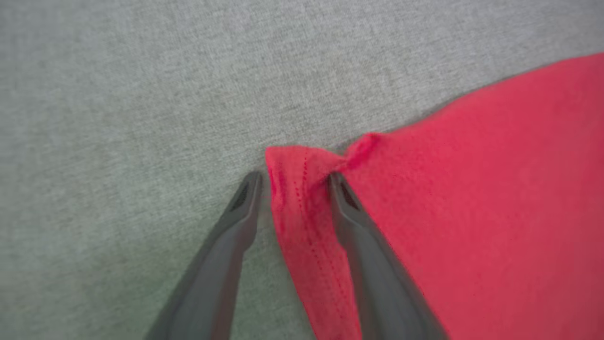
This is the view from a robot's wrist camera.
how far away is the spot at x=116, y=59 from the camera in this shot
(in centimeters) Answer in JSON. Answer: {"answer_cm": 9.6}
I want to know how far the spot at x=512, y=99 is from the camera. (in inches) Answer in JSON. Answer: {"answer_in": 4.3}
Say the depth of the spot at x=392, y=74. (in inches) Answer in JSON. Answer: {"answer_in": 4.0}
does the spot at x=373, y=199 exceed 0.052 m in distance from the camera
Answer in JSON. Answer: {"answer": true}
